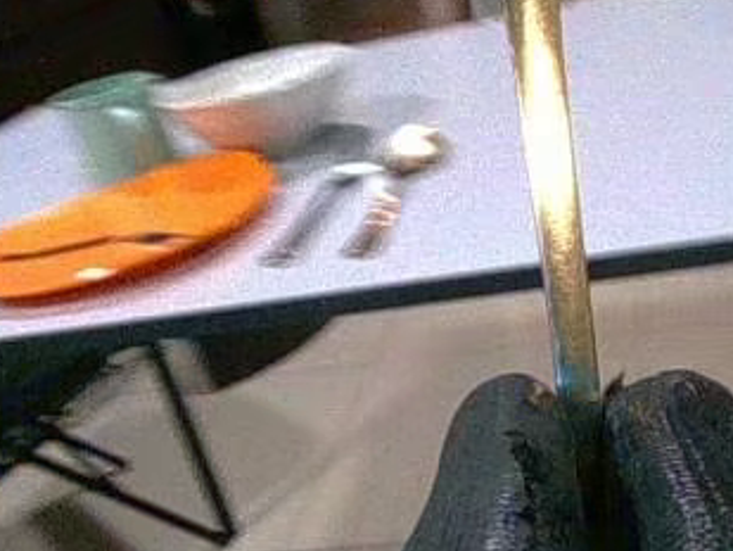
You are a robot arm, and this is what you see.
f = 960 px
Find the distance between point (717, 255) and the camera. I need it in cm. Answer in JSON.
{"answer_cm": 43.4}

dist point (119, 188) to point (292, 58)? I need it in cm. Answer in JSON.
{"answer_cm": 16.8}

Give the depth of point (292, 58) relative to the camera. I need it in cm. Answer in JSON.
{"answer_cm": 77.6}

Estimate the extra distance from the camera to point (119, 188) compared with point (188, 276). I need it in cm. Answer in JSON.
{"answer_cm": 14.2}

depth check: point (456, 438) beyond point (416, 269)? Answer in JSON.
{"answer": false}

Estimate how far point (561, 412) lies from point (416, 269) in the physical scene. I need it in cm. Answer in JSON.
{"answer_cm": 41.0}

